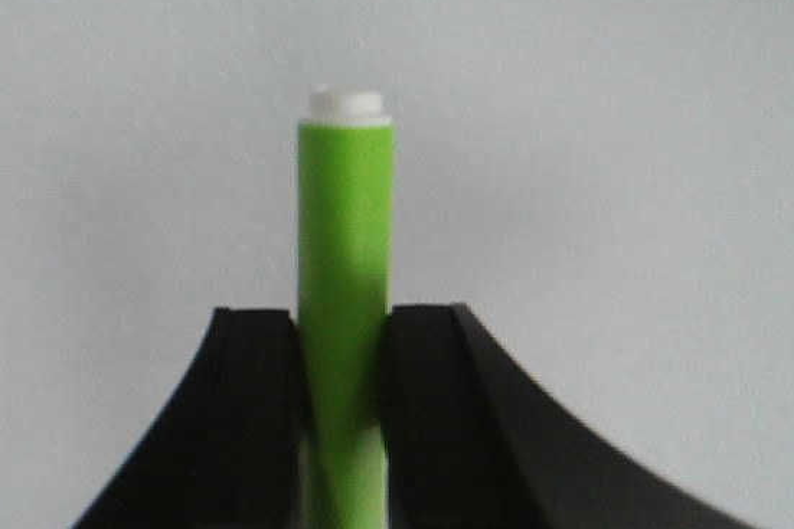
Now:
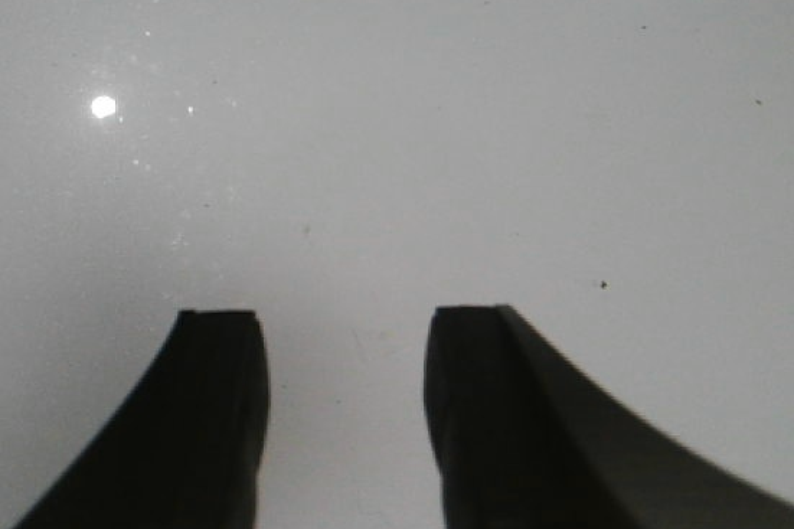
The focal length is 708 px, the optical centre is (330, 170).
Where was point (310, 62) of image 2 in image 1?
[686, 428]
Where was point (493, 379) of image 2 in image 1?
on the gripper
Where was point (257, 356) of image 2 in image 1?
on the gripper
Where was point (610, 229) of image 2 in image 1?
out of view
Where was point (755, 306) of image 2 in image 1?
out of view
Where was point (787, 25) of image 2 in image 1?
out of view
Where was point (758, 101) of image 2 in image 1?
out of view
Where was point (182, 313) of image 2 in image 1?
on the gripper
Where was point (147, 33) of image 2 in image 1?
hidden
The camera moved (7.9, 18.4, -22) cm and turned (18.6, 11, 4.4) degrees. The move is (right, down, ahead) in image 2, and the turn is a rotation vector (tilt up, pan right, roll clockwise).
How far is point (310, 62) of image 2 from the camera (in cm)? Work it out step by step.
Match in image 1: (686, 428)
Lens distortion: small
Without the rotation = (686, 428) rotated by (-18.6, -11, -4.4) degrees = (605, 669)
Parallax in y = 669 - 62 = 607 px
Pixels from centre = 669 - 170 = 499 px
Depth = (focal length * move down - pixels from centre * move ahead) / parallax = (708 * 18.4 - 499 * (-22)) / 607 = (13027.2 - (-10978)) / 607 = 24005.2 / 607 = 39.5 cm
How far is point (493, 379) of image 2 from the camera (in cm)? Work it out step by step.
Match in image 1: it moves with the camera, so can't triangulate
Depth ≈ 9.6 cm
